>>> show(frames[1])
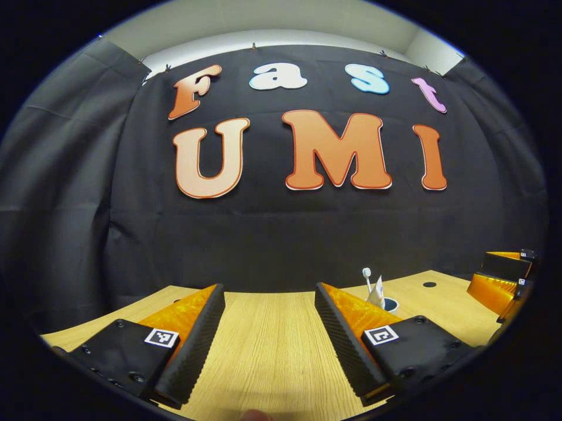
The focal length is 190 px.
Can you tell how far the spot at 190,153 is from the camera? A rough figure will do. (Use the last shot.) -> 64 centimetres
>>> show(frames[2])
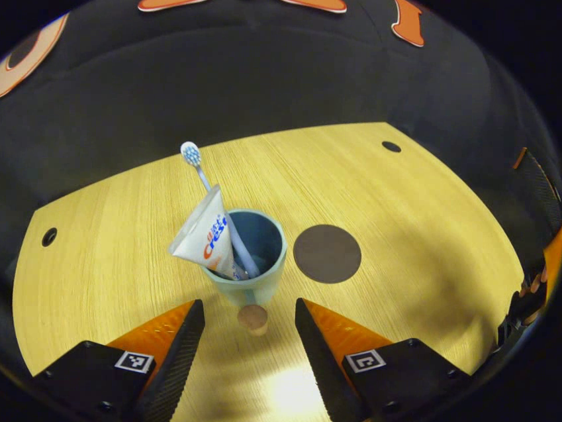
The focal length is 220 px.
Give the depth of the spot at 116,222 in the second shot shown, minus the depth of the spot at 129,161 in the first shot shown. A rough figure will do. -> -27 centimetres
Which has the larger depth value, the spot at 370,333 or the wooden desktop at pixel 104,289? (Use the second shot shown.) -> The wooden desktop at pixel 104,289
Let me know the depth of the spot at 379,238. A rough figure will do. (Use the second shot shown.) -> 35 centimetres
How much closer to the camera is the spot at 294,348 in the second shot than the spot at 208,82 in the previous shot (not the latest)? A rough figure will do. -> 43 centimetres
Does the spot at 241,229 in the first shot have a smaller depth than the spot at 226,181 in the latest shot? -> No
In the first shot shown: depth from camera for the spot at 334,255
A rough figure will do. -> 59 centimetres
